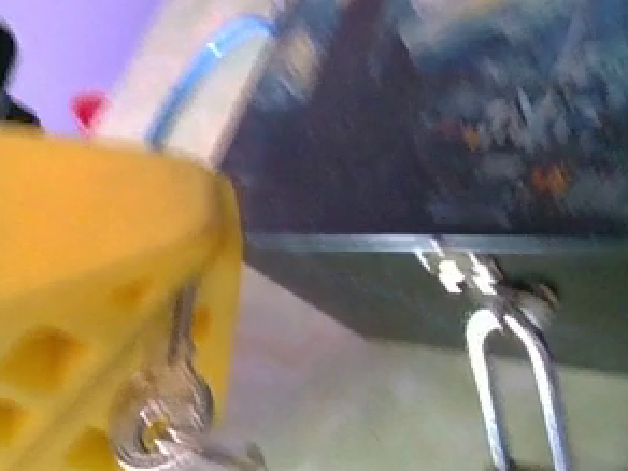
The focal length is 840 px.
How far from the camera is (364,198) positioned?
221 mm

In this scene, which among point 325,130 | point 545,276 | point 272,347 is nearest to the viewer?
point 545,276

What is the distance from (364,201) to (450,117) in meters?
0.03

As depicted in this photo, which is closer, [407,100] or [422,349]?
[407,100]

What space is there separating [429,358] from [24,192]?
0.21m

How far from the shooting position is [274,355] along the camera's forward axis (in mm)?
362

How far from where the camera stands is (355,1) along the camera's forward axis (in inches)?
10.93

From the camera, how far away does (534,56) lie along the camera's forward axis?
19.9 centimetres

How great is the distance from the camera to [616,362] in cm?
22.8

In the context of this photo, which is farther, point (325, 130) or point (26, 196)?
point (325, 130)

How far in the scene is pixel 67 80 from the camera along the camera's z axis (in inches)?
29.83

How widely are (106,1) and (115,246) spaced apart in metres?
0.72

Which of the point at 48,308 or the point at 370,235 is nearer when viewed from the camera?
the point at 48,308

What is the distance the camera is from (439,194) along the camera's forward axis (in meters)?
0.20

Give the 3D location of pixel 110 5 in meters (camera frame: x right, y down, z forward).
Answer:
(-0.189, -0.214, 0.775)

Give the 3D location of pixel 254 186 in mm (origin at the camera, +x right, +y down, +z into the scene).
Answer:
(-19, -15, 265)

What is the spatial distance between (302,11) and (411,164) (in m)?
0.11

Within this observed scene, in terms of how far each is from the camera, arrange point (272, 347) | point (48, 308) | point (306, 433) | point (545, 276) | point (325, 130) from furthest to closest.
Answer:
point (272, 347), point (306, 433), point (325, 130), point (545, 276), point (48, 308)

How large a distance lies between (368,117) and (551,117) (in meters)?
0.06

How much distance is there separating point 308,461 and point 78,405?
0.21 m

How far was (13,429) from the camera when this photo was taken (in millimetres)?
110

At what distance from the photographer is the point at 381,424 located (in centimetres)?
29.6

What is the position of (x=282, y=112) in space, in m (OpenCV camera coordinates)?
(-0.010, -0.040, 0.276)
